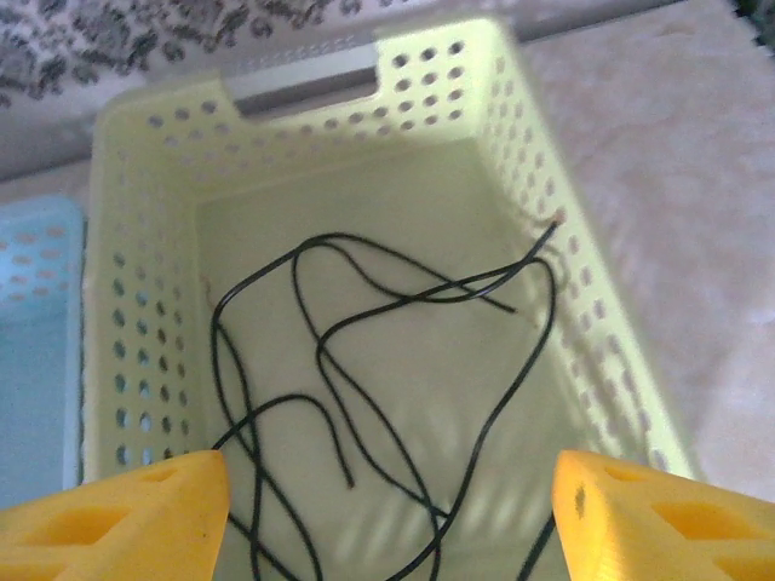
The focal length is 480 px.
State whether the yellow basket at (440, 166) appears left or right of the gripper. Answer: right
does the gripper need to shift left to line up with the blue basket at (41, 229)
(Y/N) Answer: Y
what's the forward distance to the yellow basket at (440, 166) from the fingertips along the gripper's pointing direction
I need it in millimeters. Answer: 236
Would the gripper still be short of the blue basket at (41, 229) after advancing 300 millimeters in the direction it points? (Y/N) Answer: N
